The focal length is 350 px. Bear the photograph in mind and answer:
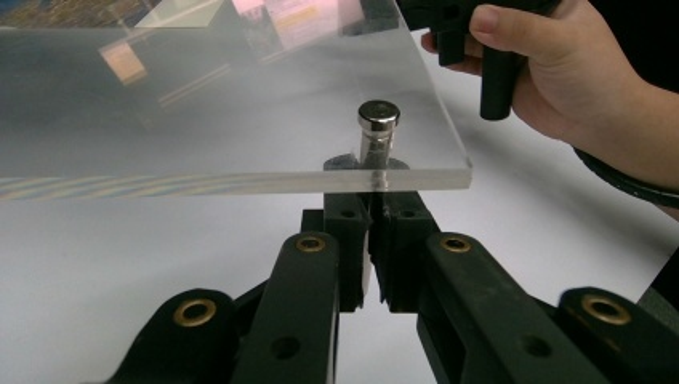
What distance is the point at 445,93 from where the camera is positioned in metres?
0.350

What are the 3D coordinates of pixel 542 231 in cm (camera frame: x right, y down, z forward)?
(15.1, 2.9, 25.9)

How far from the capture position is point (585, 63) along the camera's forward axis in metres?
0.225

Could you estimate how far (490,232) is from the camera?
24.0cm

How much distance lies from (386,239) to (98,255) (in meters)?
0.135

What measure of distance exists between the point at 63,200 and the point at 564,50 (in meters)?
0.295

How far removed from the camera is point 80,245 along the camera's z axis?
0.150 metres

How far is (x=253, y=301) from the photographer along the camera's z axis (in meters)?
0.071

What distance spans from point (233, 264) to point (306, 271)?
0.113 metres

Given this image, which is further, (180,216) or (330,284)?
(180,216)

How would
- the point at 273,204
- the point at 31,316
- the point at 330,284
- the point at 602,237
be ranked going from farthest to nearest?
1. the point at 602,237
2. the point at 273,204
3. the point at 31,316
4. the point at 330,284

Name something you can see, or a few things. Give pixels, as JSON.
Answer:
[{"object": "plate", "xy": [199, 103]}]

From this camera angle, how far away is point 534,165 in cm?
31.6

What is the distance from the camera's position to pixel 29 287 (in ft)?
0.443

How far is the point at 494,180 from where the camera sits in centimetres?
28.1

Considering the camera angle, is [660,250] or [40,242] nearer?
[40,242]

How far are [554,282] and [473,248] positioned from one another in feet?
0.650

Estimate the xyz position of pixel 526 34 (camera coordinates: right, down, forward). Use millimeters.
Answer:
(117, -99, 217)
